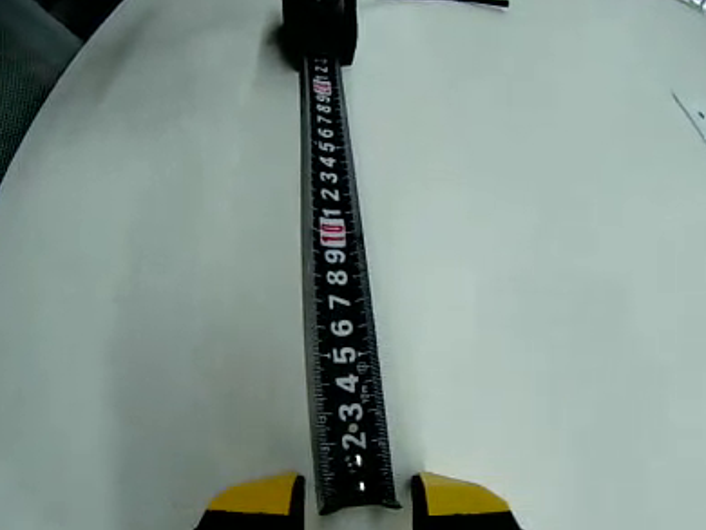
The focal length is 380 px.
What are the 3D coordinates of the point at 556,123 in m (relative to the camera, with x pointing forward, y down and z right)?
(0.197, -0.088, 0.121)

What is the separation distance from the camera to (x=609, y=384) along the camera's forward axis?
0.129 meters

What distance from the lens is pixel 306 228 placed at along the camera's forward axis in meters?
0.160

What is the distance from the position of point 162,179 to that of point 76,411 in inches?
4.90

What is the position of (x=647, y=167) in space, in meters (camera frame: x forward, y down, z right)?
(0.184, -0.067, 0.184)

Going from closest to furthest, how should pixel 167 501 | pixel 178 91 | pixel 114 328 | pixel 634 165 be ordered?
pixel 167 501, pixel 114 328, pixel 634 165, pixel 178 91

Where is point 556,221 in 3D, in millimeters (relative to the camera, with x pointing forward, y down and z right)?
(164, -22, 97)

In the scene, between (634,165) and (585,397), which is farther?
(634,165)

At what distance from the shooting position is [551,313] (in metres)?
0.144

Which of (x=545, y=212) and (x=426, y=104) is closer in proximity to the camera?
(x=545, y=212)

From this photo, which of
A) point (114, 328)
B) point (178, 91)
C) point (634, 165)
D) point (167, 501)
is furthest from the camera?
point (178, 91)

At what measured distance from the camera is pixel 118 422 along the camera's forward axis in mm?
128

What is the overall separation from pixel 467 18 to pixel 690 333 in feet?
0.902

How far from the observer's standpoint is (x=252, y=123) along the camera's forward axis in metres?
0.199

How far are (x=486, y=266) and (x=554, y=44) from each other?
0.233 m

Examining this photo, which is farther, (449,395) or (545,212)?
(545,212)

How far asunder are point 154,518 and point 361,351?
0.107 m

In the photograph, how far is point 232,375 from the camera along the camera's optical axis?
13.7 centimetres

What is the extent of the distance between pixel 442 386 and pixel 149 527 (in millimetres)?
130

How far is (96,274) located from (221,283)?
7.3 cm

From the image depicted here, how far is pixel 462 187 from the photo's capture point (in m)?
0.173

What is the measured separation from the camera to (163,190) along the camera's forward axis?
0.592 feet

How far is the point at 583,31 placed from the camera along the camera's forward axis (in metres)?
0.265
